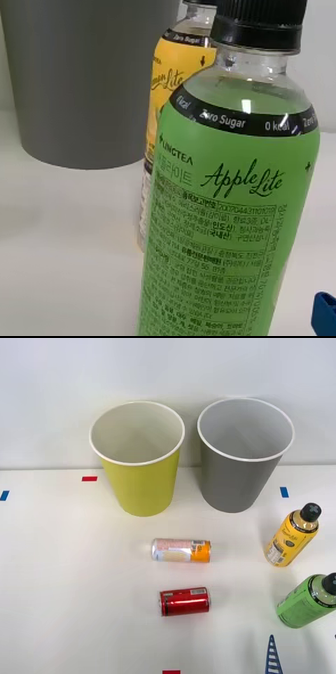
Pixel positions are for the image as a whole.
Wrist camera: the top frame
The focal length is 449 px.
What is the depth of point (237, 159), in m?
0.149
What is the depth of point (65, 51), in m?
0.407
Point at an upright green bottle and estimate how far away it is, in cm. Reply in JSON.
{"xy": [225, 226], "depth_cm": 16.0}
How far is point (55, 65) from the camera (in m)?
0.416
